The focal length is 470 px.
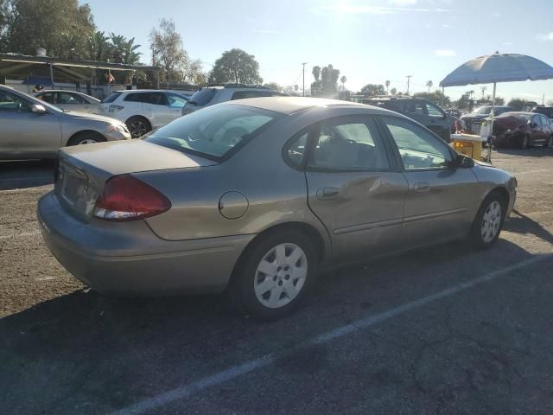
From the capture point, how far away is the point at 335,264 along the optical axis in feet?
11.8

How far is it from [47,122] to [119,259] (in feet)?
21.3

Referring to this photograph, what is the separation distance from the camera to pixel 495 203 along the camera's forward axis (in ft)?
16.3

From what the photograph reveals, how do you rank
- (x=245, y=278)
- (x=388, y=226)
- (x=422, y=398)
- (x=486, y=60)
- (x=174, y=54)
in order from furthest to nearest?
(x=174, y=54) → (x=486, y=60) → (x=388, y=226) → (x=245, y=278) → (x=422, y=398)

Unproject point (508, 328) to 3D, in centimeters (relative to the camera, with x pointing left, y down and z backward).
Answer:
(-165, 86, -337)

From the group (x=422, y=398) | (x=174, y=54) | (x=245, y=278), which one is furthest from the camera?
(x=174, y=54)

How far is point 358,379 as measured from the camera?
2676mm

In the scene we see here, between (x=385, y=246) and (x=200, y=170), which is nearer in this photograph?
(x=200, y=170)

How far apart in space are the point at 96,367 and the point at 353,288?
2107 millimetres

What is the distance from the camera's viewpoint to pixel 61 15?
158 ft

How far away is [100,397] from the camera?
7.91 ft

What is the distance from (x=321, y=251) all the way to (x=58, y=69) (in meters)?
26.8

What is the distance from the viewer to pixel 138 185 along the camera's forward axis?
108 inches

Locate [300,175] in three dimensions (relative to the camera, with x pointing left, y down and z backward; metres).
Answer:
(-0.16, -0.22, -3.26)

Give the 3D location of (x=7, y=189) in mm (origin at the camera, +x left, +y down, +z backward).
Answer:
(3952, -260, -6965)

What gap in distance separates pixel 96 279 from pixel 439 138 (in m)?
3.24

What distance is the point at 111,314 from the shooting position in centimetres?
329

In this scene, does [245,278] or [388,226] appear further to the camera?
[388,226]

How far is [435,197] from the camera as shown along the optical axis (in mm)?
4184

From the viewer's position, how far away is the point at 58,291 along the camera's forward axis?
141 inches

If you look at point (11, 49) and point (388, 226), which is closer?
point (388, 226)

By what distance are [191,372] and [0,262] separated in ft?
7.93

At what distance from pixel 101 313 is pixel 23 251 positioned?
161 centimetres
